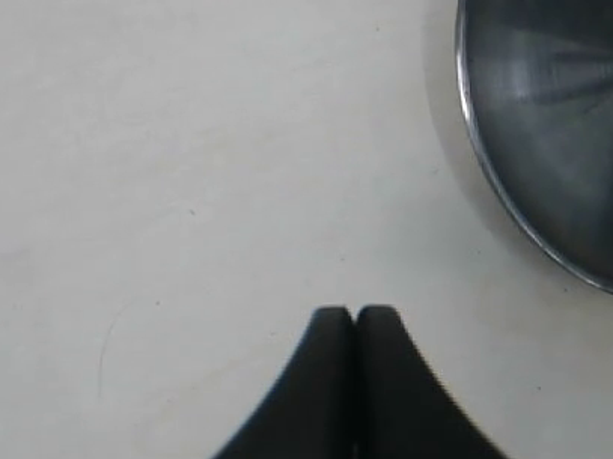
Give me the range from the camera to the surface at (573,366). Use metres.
0.305 m.
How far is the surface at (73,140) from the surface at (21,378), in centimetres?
7.5 cm.
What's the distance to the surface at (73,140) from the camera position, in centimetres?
24.2 cm.
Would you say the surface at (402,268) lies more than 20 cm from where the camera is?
Yes.
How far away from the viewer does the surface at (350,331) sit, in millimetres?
107 mm.
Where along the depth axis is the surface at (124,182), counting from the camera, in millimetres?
248 mm.
